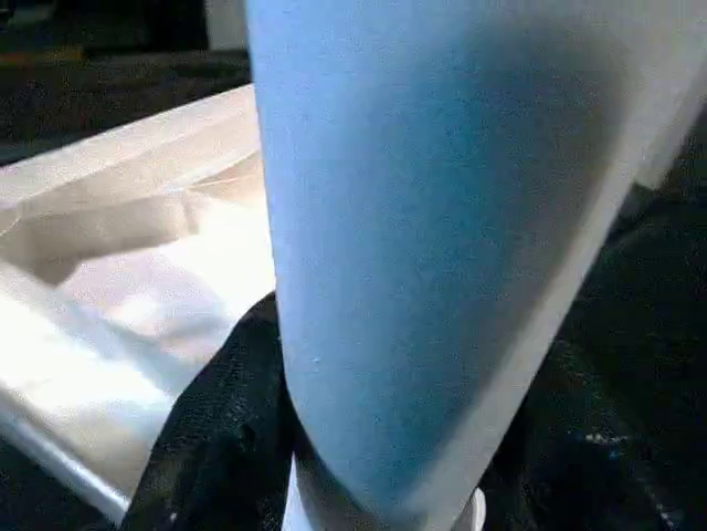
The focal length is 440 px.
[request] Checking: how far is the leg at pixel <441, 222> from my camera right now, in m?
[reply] 0.046
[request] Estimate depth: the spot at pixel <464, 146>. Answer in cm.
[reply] 4.2
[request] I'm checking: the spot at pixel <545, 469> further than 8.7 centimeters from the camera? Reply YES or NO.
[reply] NO
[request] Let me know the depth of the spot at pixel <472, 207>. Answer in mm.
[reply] 45
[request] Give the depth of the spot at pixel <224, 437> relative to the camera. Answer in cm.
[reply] 6.1
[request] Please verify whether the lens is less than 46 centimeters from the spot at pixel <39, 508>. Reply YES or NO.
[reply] YES
